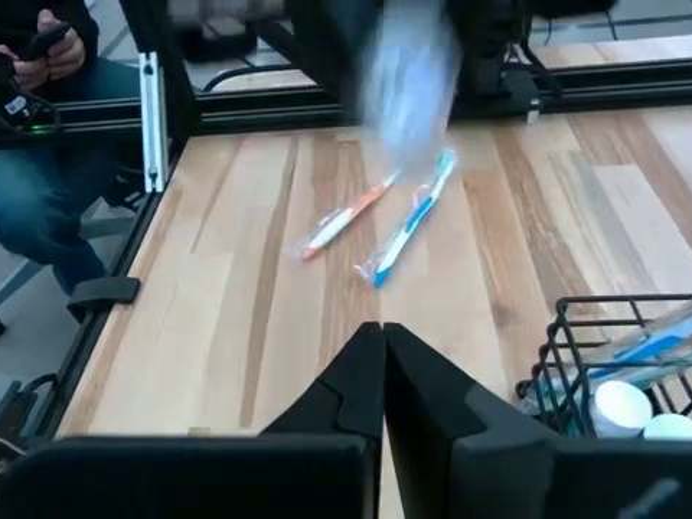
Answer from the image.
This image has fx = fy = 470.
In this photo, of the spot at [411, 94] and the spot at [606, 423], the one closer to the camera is the spot at [411, 94].
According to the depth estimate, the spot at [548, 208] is 0.44 meters from the camera.
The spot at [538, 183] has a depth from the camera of 0.47 meters.
